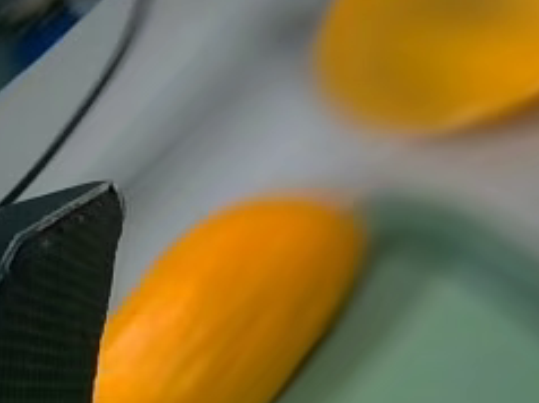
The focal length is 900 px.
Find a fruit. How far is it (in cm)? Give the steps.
Pixel: (214, 331)
Endpoints: (150, 272), (284, 384)
Apparent size = √((284 − 150)² + (384 − 272)²) = 175 px
Actual size ≈ 5.8 cm
Depth = focal length × actual size ÷ apparent size = 900 × 5.8 ÷ 175 = 29.8 cm
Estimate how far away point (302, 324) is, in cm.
28.2
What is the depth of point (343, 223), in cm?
29.3
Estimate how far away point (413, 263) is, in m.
0.309
